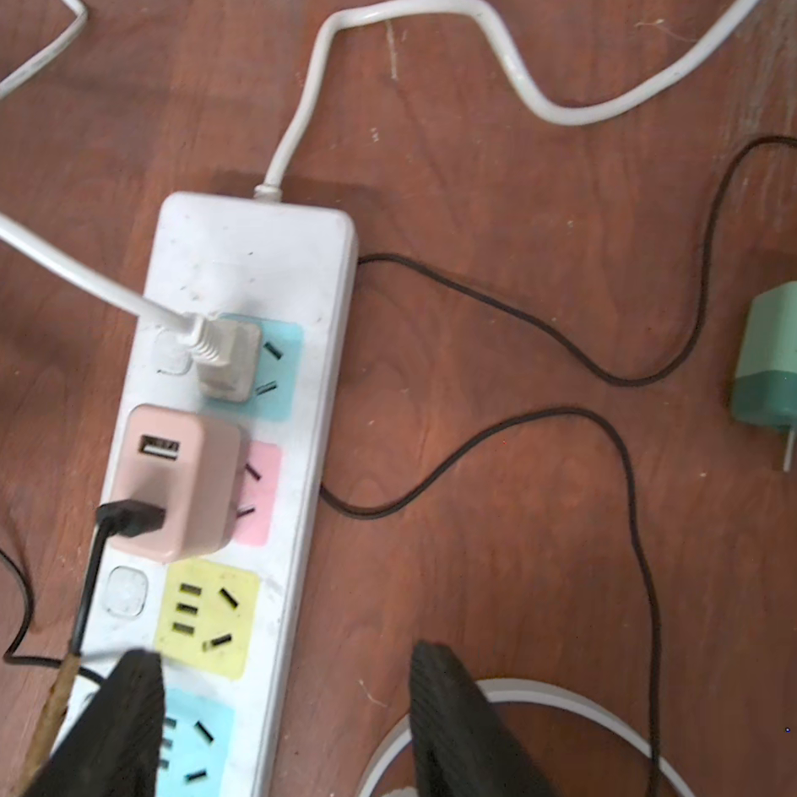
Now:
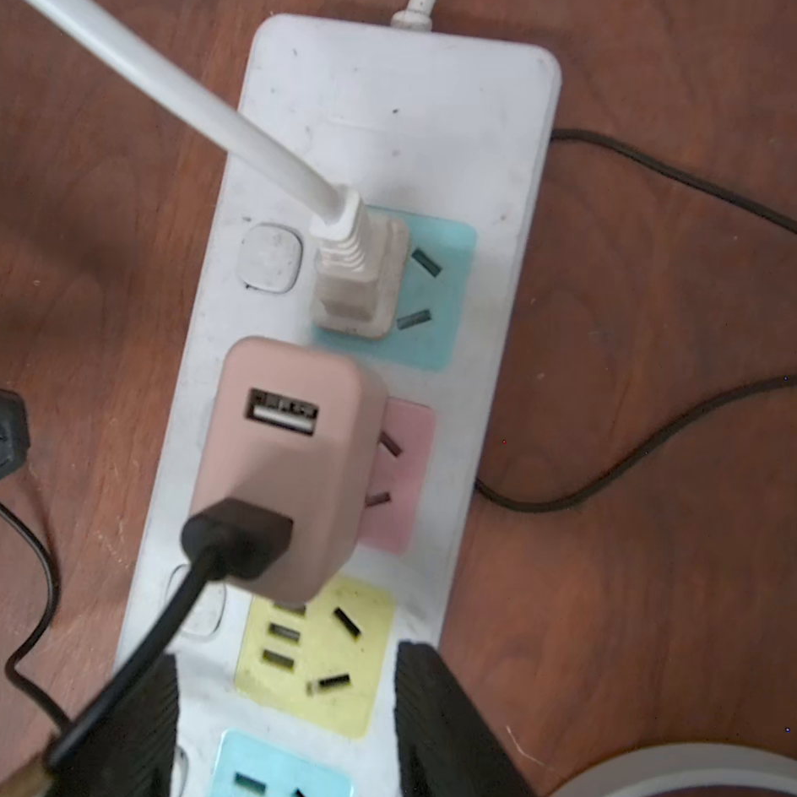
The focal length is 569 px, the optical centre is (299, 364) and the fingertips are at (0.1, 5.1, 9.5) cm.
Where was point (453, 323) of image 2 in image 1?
[291, 390]
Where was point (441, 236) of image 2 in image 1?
[282, 333]
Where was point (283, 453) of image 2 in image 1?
[159, 471]
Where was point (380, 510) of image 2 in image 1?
[247, 518]
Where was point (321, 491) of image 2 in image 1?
[180, 491]
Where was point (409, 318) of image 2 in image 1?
[263, 388]
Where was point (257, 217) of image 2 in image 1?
[163, 325]
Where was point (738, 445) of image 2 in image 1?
[503, 463]
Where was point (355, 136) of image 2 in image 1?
[226, 270]
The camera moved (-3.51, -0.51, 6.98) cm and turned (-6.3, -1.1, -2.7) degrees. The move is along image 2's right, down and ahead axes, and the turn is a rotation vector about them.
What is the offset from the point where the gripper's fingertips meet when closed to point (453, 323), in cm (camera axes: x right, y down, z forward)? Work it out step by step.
In image 1: (291, 390)
Lens distortion: small
Corrected for the turn = (291, 390) rotated by (6.3, 1.1, 2.7) degrees = (302, 327)
Disparity in x = 302 - 453 = -151 px
Pixels from centre = 302 - 299 = 3 px
Depth = (focal length * move right - pixels from centre * move ahead) / disparity = (569 * (-3.51) - 3 * 6.98) / (-151) = (-1997.19 - 20.94) / (-151) = -2018.13 / (-151) = 13.4 cm
Right of the camera = (x - centre x) * depth / focal length = (453 - 299) * 13.4 / 569 = 3.6 cm
Down from the camera = (y - centre y) * depth / focal length = (323 - 364) * 13.4 / 569 = -1.0 cm
From the fingertips = (right, down, depth) - fingertips = (3.6, -1.0, 13.4) - (0.1, 5.1, 9.5) = (3.5, -6.1, 3.9) cm
Would the fingertips close on that exact spot? no
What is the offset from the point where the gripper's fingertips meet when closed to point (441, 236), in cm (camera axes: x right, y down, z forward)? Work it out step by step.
In image 1: (282, 333)
Lens distortion: small
Corrected for the turn = (282, 333) rotated by (6.3, 1.1, 2.7) degrees = (296, 269)
Disparity in x = 296 - 441 = -145 px
Pixels from centre = 296 - 299 = -3 px
Depth = (focal length * move right - pixels from centre * move ahead) / disparity = (569 * (-3.51) - (-3) * 6.98) / (-145) = (-1997.19 - (-20.94)) / (-145) = -1976.25 / (-145) = 13.6 cm
Right of the camera ~ 3.4 cm
Down from the camera ~ -2.9 cm
From the fingertips = (right, down, depth) - fingertips = (3.4, -2.9, 13.6) - (0.1, 5.1, 9.5) = (3.3, -8.0, 4.1) cm
Would the fingertips close on that exact spot? no
